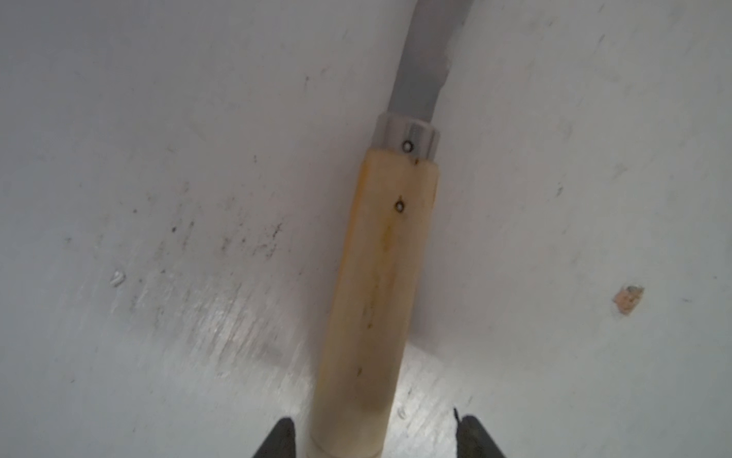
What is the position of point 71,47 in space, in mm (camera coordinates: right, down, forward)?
(-86, -49, 93)

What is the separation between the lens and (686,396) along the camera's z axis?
14.1 cm

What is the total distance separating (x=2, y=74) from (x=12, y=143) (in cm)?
1.8

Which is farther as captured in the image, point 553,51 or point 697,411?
point 697,411

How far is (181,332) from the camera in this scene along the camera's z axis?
11.3 centimetres

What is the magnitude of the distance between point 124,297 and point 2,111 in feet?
0.205

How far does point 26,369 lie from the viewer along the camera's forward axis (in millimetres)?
107

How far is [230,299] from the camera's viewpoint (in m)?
0.113

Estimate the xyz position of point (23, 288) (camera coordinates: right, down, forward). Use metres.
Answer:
(-0.109, 0.018, 0.102)

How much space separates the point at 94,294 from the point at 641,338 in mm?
187

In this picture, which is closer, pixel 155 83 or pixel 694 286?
pixel 155 83

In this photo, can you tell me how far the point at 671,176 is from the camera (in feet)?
0.392

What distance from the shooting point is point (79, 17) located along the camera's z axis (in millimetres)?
91

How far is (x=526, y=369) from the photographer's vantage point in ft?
0.417

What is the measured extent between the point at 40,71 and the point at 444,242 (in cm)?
13.1

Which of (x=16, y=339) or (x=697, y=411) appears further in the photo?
(x=697, y=411)

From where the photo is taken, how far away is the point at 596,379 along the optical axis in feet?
0.436
